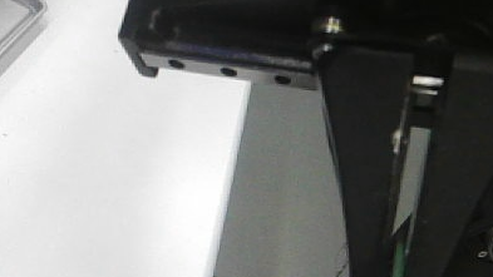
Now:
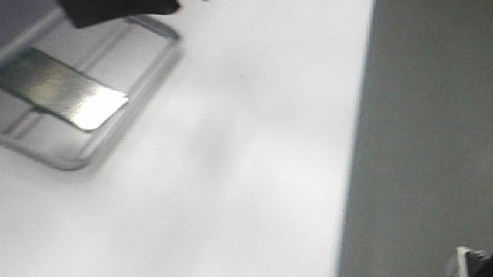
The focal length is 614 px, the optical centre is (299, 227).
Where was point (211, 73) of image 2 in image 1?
[77, 50]
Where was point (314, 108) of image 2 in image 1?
[198, 93]
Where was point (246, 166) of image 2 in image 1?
[115, 157]
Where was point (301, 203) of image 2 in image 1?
[179, 200]
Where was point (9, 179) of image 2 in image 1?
out of view
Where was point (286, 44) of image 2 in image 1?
hidden
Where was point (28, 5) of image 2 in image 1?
out of view
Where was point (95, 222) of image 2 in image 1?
out of view
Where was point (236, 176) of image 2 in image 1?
[102, 168]
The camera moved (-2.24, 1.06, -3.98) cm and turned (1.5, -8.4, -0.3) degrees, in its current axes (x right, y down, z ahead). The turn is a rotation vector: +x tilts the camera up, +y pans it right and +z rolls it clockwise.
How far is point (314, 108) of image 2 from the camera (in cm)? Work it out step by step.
Match in image 1: (198, 93)
Lens distortion: small
With the camera's turn undone = (198, 93) rotated by (-1.5, 8.4, 0.3) degrees = (290, 111)
Parallax in x = 290 - 314 = -24 px
Pixels from centre = 290 - 299 = -9 px
Depth = (focal length * move right - pixels from centre * move ahead) / parallax = (614 * (-2.24) - (-9) * (-3.98)) / (-24) = (-1375.36 - 35.82) / (-24) = -1411.18 / (-24) = 58.8 cm
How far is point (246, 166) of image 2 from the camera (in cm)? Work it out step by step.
Match in image 1: (115, 157)
Lens distortion: small
With the camera's turn undone = (115, 157) rotated by (-1.5, 8.4, 0.3) degrees = (210, 175)
Parallax in x = 210 - 246 = -36 px
Pixels from centre = 210 - 299 = -89 px
Depth = (focal length * move right - pixels from centre * move ahead) / parallax = (614 * (-2.24) - (-89) * (-3.98)) / (-36) = (-1375.36 - 354.22) / (-36) = -1729.58 / (-36) = 48.0 cm
